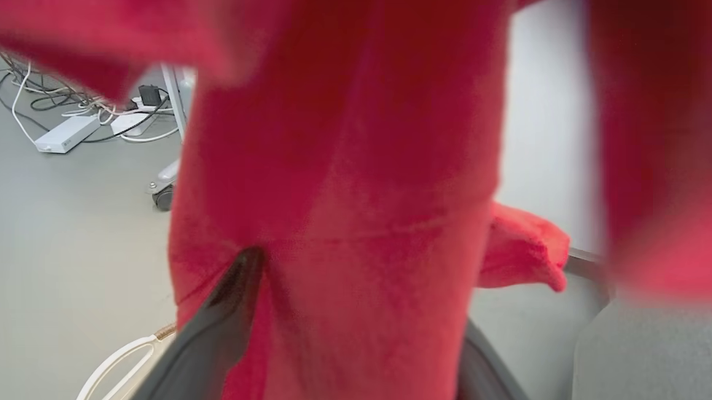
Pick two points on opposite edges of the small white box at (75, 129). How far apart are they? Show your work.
Real span: about 20.2 cm
Opposite edges: (42, 152), (95, 116)
Span in the image = sqrt((95 - 42)^2 + (152 - 116)^2) = 64 px
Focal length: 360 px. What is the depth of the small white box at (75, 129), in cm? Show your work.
Depth = focal length * real span / span in the image = 360 * 20.2 / 64 = 113.6 cm
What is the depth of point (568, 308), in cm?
66.3
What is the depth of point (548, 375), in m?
0.568
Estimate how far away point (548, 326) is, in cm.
63.5
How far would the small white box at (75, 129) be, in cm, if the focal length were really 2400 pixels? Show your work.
Depth = focal length * real span / span in the image = 2400 * 20.2 / 64 = 757.5 cm
